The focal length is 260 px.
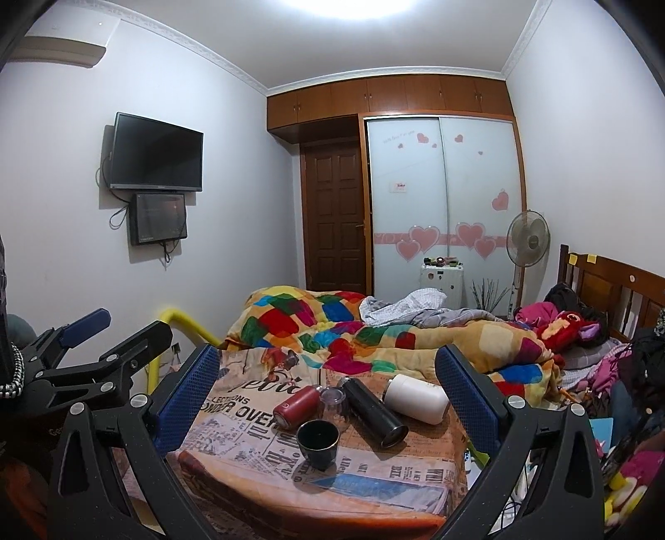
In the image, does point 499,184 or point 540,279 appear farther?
point 499,184

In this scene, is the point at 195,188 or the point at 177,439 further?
the point at 195,188

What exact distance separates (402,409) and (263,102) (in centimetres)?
294.0

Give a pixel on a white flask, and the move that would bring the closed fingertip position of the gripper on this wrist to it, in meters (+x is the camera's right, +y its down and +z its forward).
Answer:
(415, 396), offset (0.182, 0.207, 0.323)

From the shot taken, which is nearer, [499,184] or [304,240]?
[499,184]

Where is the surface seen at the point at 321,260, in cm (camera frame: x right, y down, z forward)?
(-4.1, -18.4, 322.7)

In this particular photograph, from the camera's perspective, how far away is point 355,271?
309.3 centimetres

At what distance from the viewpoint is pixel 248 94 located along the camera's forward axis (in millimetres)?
2013

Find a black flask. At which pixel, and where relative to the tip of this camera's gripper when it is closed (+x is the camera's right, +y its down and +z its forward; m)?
(373,410), offset (0.095, 0.229, 0.318)

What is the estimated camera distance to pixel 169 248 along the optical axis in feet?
4.61

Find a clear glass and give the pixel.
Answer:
[333, 400]

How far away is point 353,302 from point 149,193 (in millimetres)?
1305

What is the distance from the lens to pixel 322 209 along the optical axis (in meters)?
3.09

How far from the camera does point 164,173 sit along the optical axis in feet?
4.06

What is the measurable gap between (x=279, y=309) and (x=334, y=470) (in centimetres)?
82.7

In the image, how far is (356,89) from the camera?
204.4 centimetres

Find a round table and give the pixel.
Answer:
[291, 503]

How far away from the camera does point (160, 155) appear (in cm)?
118.1

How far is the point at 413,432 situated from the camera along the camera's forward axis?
16.99 inches

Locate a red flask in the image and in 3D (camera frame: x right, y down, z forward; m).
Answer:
[293, 404], at (-0.064, 0.271, 0.487)

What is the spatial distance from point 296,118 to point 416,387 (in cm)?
265.8

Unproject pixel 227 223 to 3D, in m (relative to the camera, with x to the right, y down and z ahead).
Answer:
(-0.790, -0.419, 1.972)
